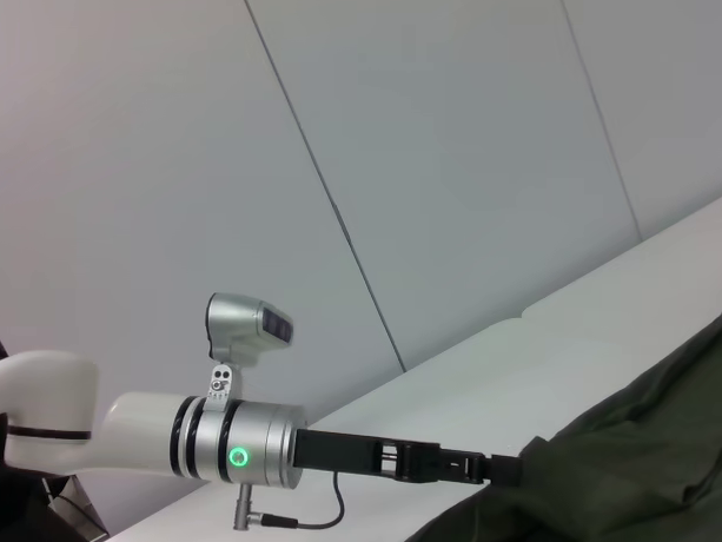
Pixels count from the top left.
Of the cloth at (x=616, y=469) and pixel (x=170, y=119), is the latter farther from the camera? -> yes
Say whether pixel (x=51, y=293) is located less than 50 cm from the camera that shot this. -> no
what depth is pixel (x=487, y=141) at
Give it in cm. -> The camera is 92.3 cm from pixel (x=487, y=141).
How far away from the viewer does pixel (x=403, y=190) sit? Give it in cm. -> Approximately 89.5 cm.
Which is farther out, pixel (x=277, y=371) or pixel (x=707, y=110)? -> Looks like pixel (x=707, y=110).
What's the z-distance of pixel (x=538, y=248) from the camera? Give it in cm. -> Close to 97.6 cm.
Can you measure the cloth at (x=616, y=469) to pixel (x=403, y=190)? Give it in cm. -> About 46.9 cm.
Now find how far pixel (x=707, y=110) is from pixel (x=170, y=119). Give it in cm. -> About 74.5 cm.
